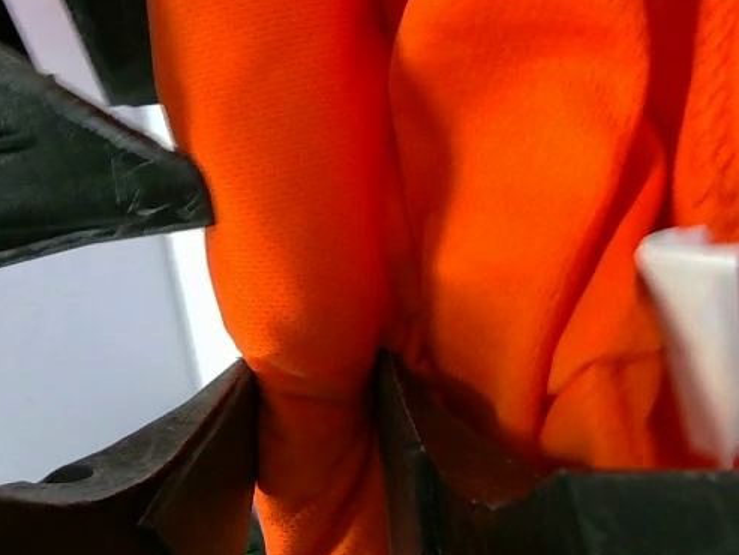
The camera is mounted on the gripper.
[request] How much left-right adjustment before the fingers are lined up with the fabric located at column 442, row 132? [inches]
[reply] 0.9 in to the right
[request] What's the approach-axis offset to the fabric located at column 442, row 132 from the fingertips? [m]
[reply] around 0.012 m
